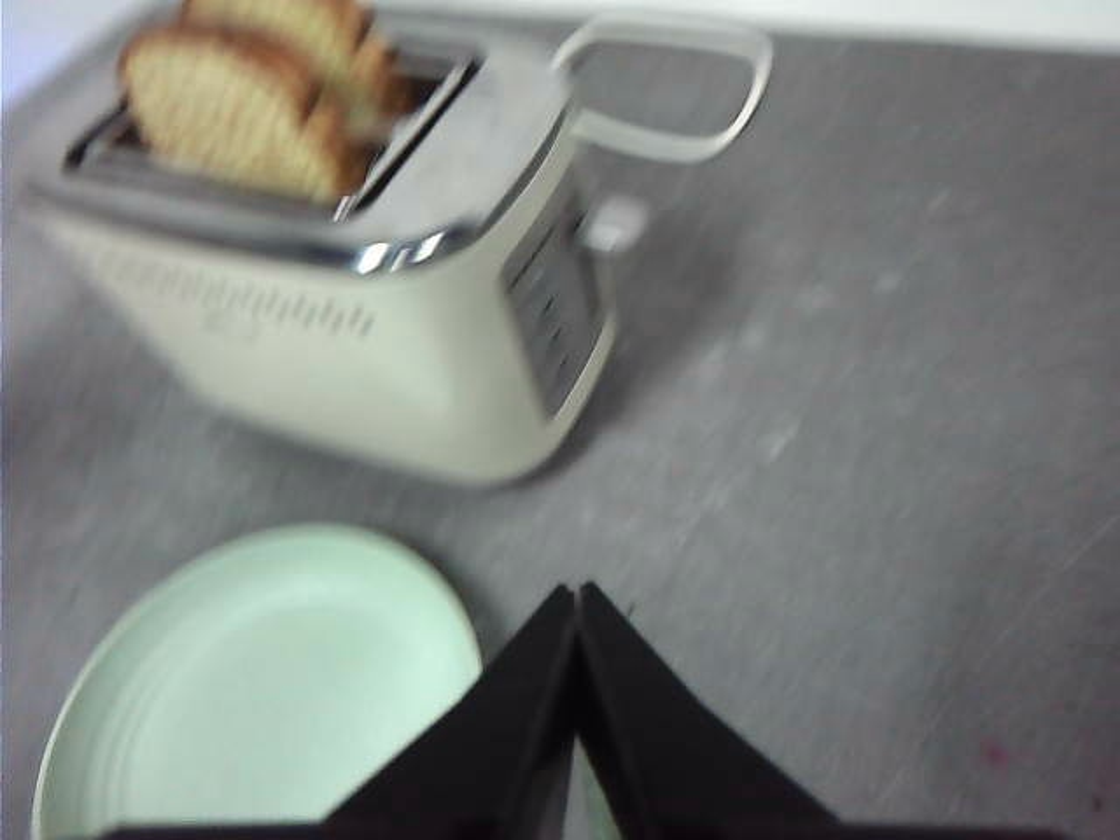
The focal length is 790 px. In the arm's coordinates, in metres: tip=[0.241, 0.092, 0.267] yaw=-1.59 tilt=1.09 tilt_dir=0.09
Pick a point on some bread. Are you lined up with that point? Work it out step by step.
Bread: at (231, 105)
Where the gripper would land, going straight down: below the picture
Error right in the picture ≈ -0.139 m
Error up in the picture ≈ 0.230 m
Picture right, in the arm's axes = (cos(yaw), sin(yaw)) = (cos(-1.59), sin(-1.59)) = (-0.019, -1.000)
Picture up, in the arm's axes = (-sin(yaw), cos(yaw)) = (1.000, -0.019)
Move = error right × picture right + error up × picture up = -0.139 × (-0.019, -1.000) + 0.230 × (1.000, -0.019) = (0.233, 0.135) m
New position = tip + move = (0.241, 0.092) + (0.233, 0.135) = (0.474, 0.227) m
Length of the move = √(0.233² + 0.135²) = 0.269 m
Lined up (within 0.02 m)? 0.269 ≥ 0.02, so no
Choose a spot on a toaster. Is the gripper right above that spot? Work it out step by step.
Toaster: at (417, 324)
Where the gripper would land, going straight down: below the picture
Error right in the picture ≈ -0.079 m
Error up in the picture ≈ 0.167 m
Picture right, in the arm's axes = (cos(yaw), sin(yaw)) = (cos(-1.59), sin(-1.59)) = (-0.019, -1.000)
Picture up, in the arm's axes = (-sin(yaw), cos(yaw)) = (1.000, -0.019)
Move = error right × picture right + error up × picture up = -0.079 × (-0.019, -1.000) + 0.167 × (1.000, -0.019) = (0.169, 0.076) m
New position = tip + move = (0.241, 0.092) + (0.169, 0.076) = (0.410, 0.168) m
Length of the move = √(0.169² + 0.076²) = 0.185 m
Lined up (within 0.02 m)? 0.185 ≥ 0.02, so no
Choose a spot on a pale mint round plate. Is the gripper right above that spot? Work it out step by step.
Pale mint round plate: at (266, 678)
Where the gripper would land, going straight down: below the picture
Error right in the picture ≈ -0.193 m
Error up in the picture ≈ 0.091 m
Picture right, in the arm's axes = (cos(yaw), sin(yaw)) = (cos(-1.59), sin(-1.59)) = (-0.019, -1.000)
Picture up, in the arm's axes = (-sin(yaw), cos(yaw)) = (1.000, -0.019)
Move = error right × picture right + error up × picture up = -0.193 × (-0.019, -1.000) + 0.091 × (1.000, -0.019) = (0.095, 0.191) m
New position = tip + move = (0.241, 0.092) + (0.095, 0.191) = (0.336, 0.283) m
Length of the move = √(0.095² + 0.191²) = 0.213 m
Lined up (within 0.02 m)? 0.213 ≥ 0.02, so no
